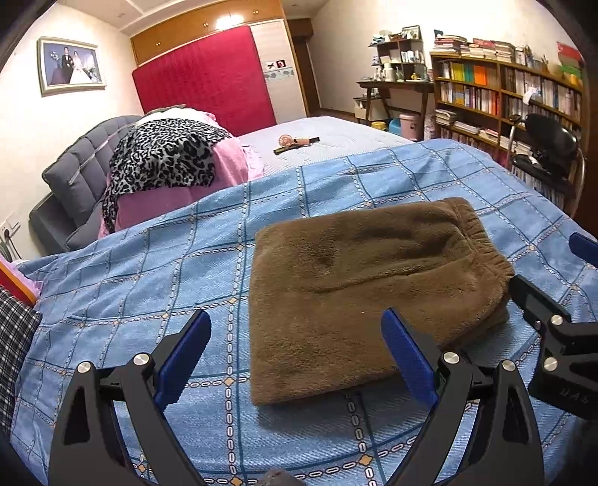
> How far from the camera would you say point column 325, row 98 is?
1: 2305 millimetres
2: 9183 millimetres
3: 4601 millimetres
3
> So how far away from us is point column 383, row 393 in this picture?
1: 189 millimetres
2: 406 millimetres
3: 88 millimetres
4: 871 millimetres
1
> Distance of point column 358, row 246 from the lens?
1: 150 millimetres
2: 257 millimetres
2
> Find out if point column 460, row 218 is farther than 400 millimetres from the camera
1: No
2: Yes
1
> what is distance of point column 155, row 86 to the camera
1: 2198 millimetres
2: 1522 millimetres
1
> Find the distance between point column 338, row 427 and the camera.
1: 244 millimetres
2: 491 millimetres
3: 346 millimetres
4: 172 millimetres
4
